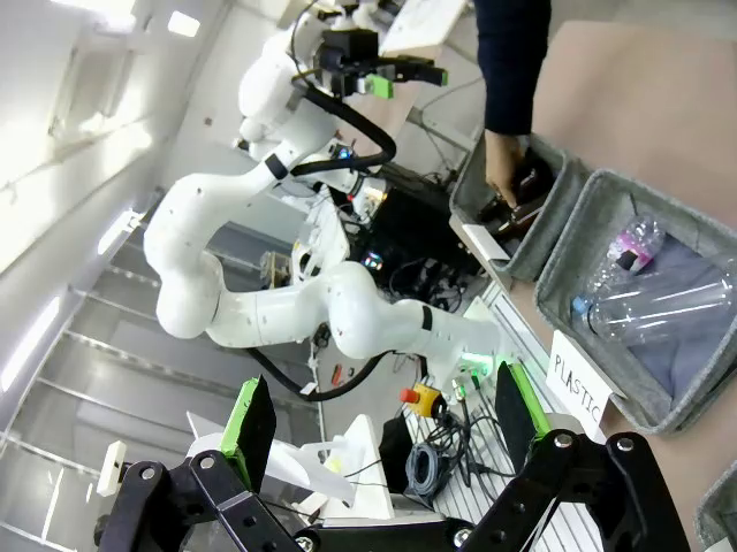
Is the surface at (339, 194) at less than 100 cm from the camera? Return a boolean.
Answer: False
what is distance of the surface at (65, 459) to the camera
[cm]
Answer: The surface at (65, 459) sits about 211.2 cm away.
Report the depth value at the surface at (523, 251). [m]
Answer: I'd say 0.614 m.
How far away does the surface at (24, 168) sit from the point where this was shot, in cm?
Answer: It's about 168.3 cm away.
